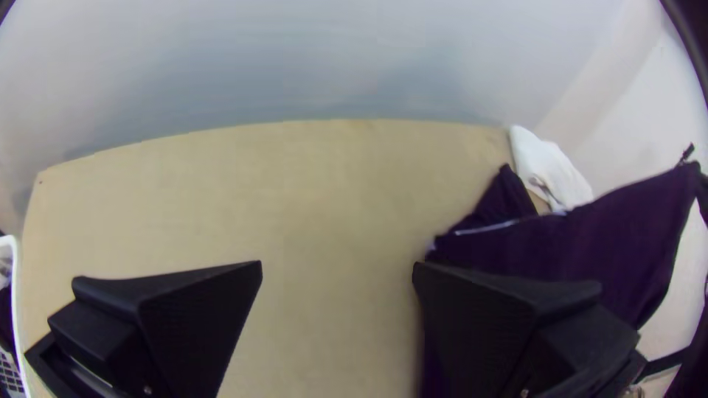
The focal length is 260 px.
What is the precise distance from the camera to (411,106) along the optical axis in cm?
55.8

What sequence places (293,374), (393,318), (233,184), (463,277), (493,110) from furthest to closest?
(493,110) > (233,184) > (393,318) > (293,374) > (463,277)

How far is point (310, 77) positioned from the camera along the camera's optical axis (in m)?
0.425

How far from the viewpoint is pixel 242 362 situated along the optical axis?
190 mm

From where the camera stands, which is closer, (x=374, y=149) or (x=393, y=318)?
(x=393, y=318)

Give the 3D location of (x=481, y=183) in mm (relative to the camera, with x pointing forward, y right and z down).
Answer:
(383, 247, -34)

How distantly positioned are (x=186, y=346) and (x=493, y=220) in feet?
1.324

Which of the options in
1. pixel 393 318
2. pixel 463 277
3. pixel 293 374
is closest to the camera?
pixel 463 277

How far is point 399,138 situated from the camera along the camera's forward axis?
38.7cm

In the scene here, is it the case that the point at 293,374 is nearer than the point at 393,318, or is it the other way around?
the point at 293,374

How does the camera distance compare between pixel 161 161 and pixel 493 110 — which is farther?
pixel 493 110

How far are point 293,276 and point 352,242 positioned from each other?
2.99 inches

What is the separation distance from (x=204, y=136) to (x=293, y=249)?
202 millimetres

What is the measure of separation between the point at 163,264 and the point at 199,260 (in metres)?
0.043

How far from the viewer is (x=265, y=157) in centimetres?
31.2

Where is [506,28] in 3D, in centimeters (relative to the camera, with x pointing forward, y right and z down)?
(37.5, 38.7, -40.0)

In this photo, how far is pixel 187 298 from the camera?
5.5cm

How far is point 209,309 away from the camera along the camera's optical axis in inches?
2.53

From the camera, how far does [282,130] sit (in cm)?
34.2

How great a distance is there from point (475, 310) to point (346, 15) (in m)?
0.434

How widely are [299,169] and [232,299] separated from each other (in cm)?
24.7

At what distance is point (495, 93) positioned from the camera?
575mm

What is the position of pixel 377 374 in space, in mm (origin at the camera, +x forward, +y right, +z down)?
(208, 41, 169)
